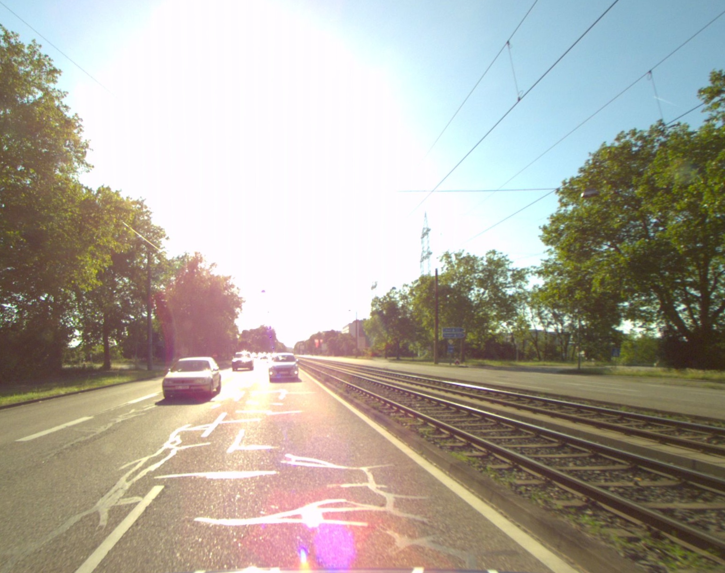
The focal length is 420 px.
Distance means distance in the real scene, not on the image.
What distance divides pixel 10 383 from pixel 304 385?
17.6 meters

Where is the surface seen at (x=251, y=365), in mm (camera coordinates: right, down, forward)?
(-9925, 6910, 35805)

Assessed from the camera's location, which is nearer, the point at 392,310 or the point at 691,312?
the point at 691,312

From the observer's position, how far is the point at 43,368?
82.9 ft

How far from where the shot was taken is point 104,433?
790 cm

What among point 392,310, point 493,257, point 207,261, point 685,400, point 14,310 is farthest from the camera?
point 392,310

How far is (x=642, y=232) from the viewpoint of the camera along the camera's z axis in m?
37.4

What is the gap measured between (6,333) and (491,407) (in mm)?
28625

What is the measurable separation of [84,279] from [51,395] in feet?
21.0

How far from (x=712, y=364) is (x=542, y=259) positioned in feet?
43.4

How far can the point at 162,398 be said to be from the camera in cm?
1424

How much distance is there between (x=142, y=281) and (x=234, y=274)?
35.7m

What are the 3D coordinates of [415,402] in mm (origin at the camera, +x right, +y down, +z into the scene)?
(1630, 3818, 14196)

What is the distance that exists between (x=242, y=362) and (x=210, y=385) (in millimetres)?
22835

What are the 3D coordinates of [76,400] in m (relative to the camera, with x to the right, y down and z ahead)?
(-10.75, 4.12, 13.70)

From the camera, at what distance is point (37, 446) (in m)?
6.55

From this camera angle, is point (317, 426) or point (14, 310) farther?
point (14, 310)

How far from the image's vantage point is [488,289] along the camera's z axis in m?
58.0

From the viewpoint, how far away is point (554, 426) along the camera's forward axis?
9955mm

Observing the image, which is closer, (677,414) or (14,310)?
(677,414)

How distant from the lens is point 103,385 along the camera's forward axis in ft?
62.2

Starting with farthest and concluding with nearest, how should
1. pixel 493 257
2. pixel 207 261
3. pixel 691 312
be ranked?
pixel 207 261
pixel 493 257
pixel 691 312

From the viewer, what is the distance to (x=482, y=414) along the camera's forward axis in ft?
36.8
